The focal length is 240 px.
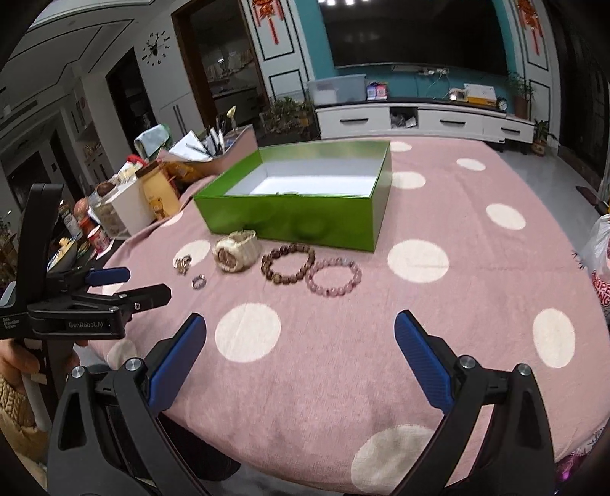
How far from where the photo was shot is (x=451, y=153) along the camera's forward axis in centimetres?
44.7

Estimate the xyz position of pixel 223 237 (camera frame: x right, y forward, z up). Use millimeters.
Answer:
(-126, 368, 17)

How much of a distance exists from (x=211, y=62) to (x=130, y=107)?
165.7cm

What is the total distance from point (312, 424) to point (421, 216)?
0.940 feet

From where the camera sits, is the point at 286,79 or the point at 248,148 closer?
the point at 248,148

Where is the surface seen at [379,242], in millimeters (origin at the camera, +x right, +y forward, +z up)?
(96, 279, 6)

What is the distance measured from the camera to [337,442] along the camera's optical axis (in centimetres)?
12.7

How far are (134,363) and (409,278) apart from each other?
0.790ft

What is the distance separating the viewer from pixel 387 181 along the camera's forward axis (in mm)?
325

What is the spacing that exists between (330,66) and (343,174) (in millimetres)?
1947

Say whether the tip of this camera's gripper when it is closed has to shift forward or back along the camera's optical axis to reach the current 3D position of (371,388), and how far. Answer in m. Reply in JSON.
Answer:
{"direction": "forward", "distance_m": 0.025}

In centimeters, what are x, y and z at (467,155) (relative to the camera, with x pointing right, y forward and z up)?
(40.3, 43.1, 22.4)

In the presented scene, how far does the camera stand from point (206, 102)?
227.6 centimetres

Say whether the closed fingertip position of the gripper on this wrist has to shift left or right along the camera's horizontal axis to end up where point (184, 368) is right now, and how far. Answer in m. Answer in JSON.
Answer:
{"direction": "left", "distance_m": 0.051}

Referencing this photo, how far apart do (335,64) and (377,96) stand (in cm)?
49.2

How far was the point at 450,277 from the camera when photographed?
0.21 m

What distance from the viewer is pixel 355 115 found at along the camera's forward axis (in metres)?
1.65

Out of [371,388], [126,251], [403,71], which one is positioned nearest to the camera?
[371,388]

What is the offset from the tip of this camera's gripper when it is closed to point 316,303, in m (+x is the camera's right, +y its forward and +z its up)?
(0.014, 0.103, -0.020)

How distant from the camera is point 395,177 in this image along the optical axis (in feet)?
1.31

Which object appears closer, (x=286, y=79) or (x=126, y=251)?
(x=126, y=251)

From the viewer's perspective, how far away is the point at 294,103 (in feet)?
5.99

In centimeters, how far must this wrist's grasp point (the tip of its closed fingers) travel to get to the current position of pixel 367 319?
10.1

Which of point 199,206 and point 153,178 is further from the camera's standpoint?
point 153,178

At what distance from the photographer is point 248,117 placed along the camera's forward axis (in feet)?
11.14

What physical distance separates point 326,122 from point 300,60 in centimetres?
71.9

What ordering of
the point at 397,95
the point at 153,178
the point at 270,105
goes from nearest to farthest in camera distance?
the point at 153,178
the point at 397,95
the point at 270,105
